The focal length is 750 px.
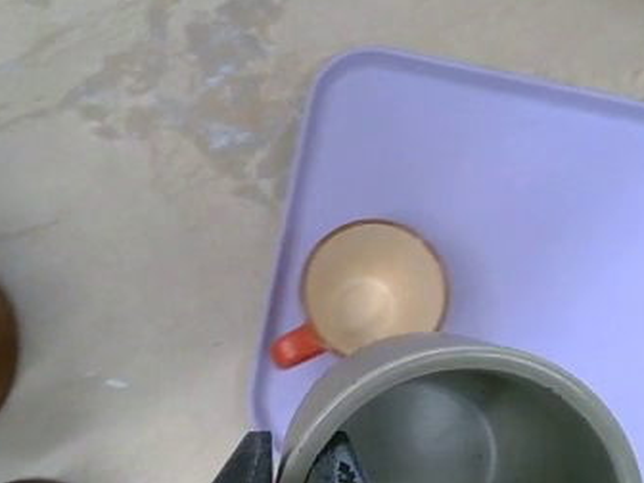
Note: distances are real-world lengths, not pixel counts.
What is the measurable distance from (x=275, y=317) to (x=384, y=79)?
141mm

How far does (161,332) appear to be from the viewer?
372mm

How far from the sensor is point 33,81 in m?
0.404

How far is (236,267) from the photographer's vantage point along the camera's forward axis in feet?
1.254

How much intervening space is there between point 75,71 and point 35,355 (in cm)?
15.1

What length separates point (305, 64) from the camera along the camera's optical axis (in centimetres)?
41.3

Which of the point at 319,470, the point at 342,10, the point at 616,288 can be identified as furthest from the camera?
the point at 342,10

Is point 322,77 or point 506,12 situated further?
point 506,12

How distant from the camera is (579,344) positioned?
1.237 feet

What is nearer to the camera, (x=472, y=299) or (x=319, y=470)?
(x=319, y=470)

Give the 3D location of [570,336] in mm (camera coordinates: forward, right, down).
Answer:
(378, 128, 49)

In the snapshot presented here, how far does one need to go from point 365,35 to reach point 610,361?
0.713 feet

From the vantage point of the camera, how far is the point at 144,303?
1.231 feet

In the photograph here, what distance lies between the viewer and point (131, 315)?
374 millimetres

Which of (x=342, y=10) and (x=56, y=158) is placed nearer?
(x=56, y=158)

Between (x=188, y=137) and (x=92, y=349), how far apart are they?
120 mm

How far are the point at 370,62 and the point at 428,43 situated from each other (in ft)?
0.119

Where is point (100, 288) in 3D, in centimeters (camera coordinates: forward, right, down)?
(37.6, -11.1, 2.4)

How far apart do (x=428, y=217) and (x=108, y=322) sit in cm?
17.1

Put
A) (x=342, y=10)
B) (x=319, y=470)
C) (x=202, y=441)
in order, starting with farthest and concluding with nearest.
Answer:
(x=342, y=10), (x=202, y=441), (x=319, y=470)

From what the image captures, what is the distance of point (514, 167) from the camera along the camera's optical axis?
15.76 inches

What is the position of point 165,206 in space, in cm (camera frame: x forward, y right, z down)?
(38.9, -8.0, -1.7)

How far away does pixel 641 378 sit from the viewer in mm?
374
